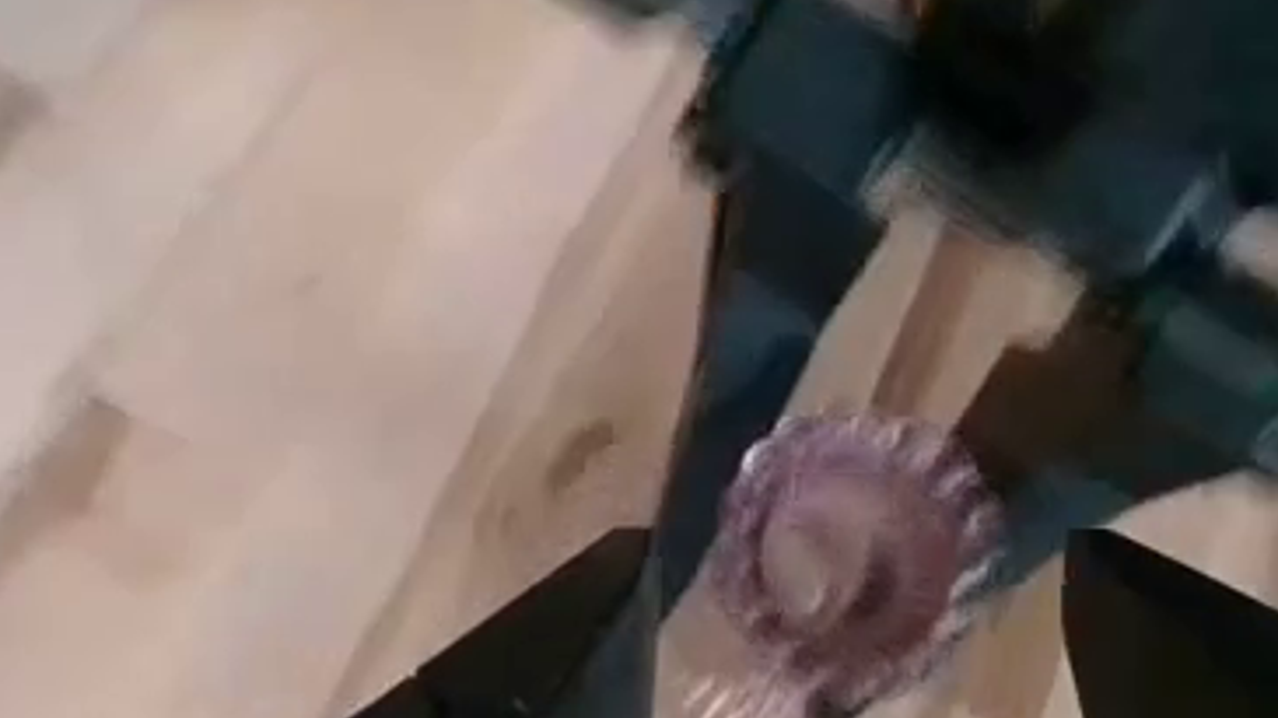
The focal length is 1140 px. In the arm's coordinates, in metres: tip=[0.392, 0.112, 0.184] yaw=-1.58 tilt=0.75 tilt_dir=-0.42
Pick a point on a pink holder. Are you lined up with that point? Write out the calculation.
Pink holder: pixel (835, 569)
Spot straight below the gripper: (545, 686)
Offset right in the picture ~ 0.018 m
Offset up in the picture ~ 0.009 m
Picture right, in the arm's axes = (cos(yaw), sin(yaw)) = (cos(-1.58), sin(-1.58)) = (-0.009, -1.000)
Picture up, in the arm's axes = (-sin(yaw), cos(yaw)) = (1.000, -0.009)
Move = offset right * picture right + offset up * picture up = 0.018 * (-0.009, -1.000) + 0.009 * (1.000, -0.009) = (0.009, -0.018) m
Goal = tip + move = (0.392, 0.112) + (0.009, -0.018) = (0.401, 0.094) m
Length of the move = sqrt(0.009**2 + (-0.018)**2) = 0.02012 m
Lined up (within 0.02 m)? 0.02012 >= 0.02, so no
